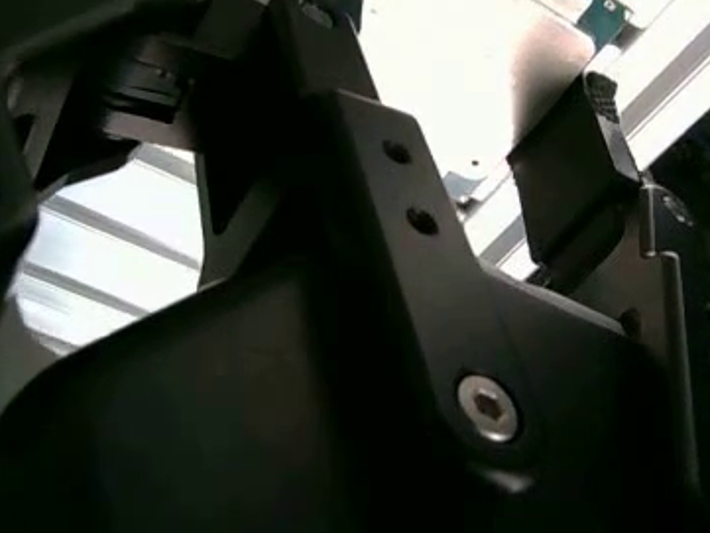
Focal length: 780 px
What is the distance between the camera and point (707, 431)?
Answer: The depth is 82 mm.
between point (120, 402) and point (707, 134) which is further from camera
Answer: Point (707, 134) is further.
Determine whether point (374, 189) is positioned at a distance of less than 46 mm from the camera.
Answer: no
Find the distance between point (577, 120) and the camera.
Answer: 151 mm from the camera.
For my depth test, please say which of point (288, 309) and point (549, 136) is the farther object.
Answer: point (549, 136)
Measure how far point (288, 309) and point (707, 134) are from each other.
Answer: Somewhere around 1238 mm.
